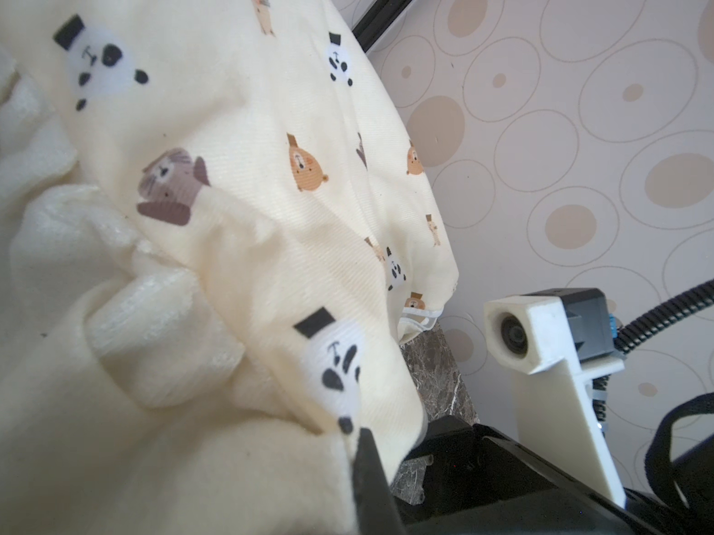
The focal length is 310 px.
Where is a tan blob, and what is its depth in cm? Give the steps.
Position in the image: (683, 179)
Endpoints: (674, 155), (688, 205)
Span in pixels = sqrt((688 - 674)^2 + (205 - 155)^2) = 52 px
Real span ≈ 5.8 cm
Distance = focal length * real span / span in pixels = 310 * 5.8 / 52 = 34.6 cm
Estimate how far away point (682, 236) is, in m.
0.367
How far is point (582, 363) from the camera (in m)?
0.143
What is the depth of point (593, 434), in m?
0.132
